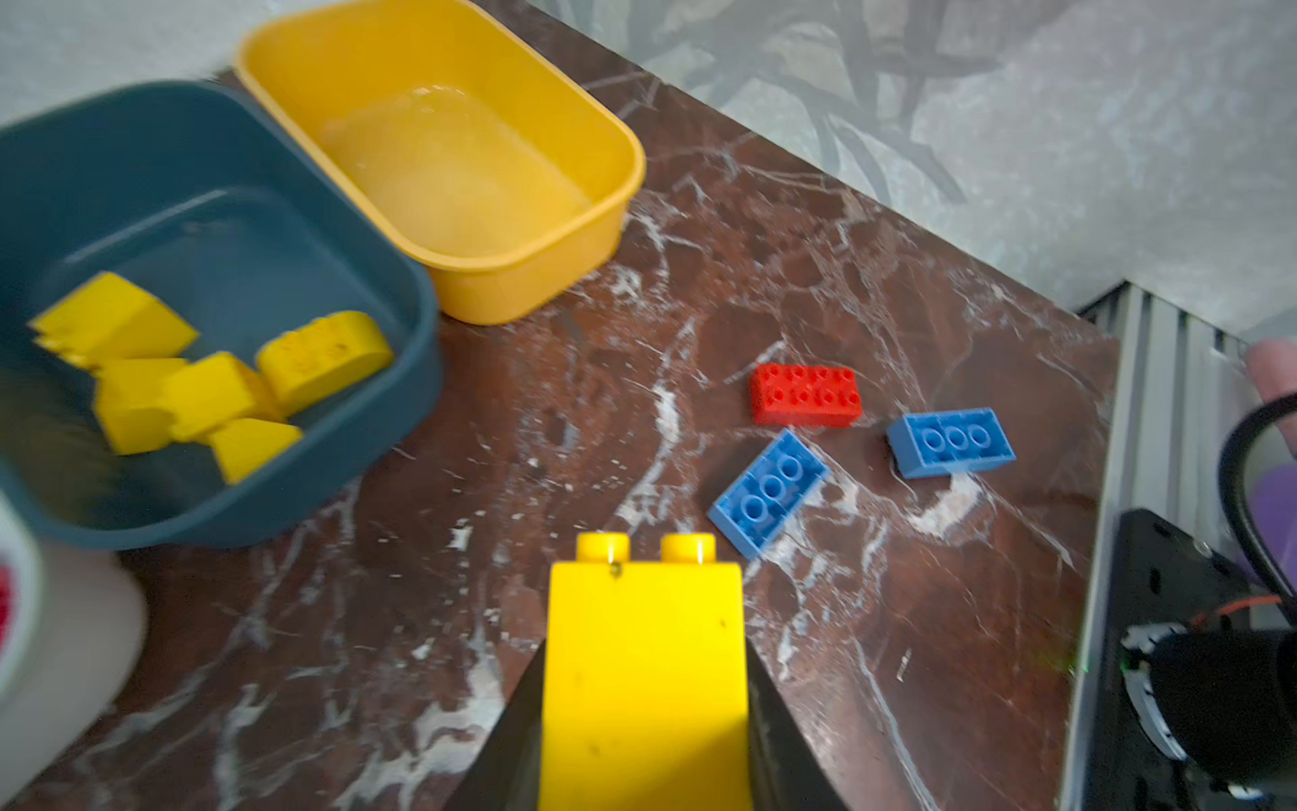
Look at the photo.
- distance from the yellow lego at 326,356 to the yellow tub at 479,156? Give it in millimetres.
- Around 195 millimetres.
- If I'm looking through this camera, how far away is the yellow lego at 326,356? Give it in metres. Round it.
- Around 0.25 metres.
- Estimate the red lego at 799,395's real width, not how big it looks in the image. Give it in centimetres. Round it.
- Around 4 centimetres.
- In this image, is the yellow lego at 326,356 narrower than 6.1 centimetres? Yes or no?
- Yes.
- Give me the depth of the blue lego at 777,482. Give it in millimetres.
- Around 251 millimetres.
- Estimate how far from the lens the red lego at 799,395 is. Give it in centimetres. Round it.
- Around 28 centimetres.
